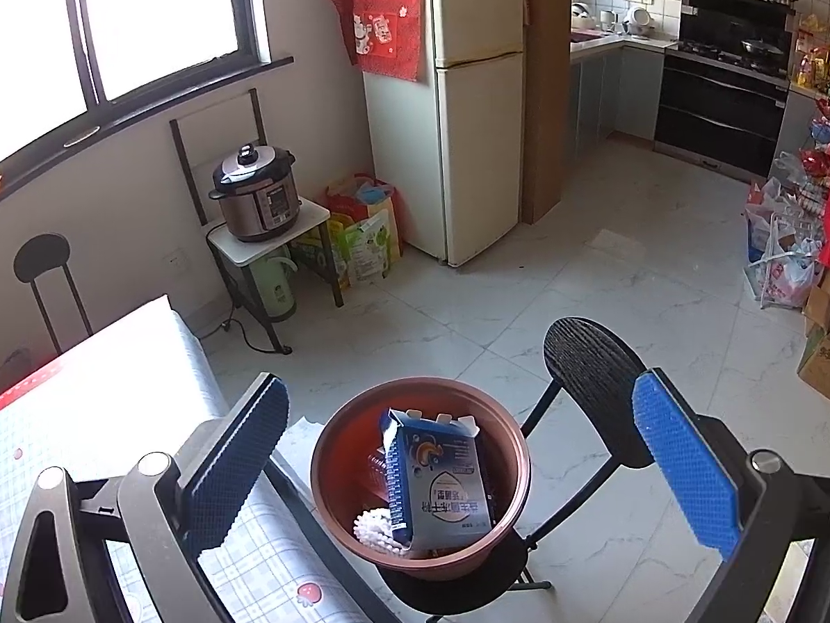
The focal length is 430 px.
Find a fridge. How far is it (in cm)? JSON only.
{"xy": [446, 132], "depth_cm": 146.3}
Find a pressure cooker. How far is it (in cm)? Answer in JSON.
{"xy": [253, 182], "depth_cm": 118.3}
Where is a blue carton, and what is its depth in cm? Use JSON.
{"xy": [434, 483], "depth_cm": 42.2}
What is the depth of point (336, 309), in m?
1.65
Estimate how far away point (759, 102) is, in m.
2.16
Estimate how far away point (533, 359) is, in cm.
142.8
